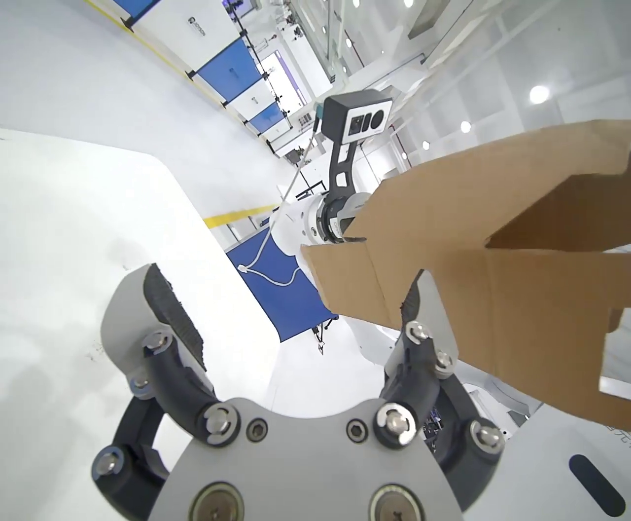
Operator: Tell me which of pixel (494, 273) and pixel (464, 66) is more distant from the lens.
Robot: Pixel (464, 66)
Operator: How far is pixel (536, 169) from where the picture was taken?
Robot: 0.10 meters
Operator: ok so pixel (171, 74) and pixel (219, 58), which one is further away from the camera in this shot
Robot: Pixel (219, 58)
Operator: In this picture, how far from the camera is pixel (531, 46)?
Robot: 3.28 meters
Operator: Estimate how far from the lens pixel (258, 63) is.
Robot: 4.19 meters
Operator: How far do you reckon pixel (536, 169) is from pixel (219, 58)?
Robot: 4.92 meters
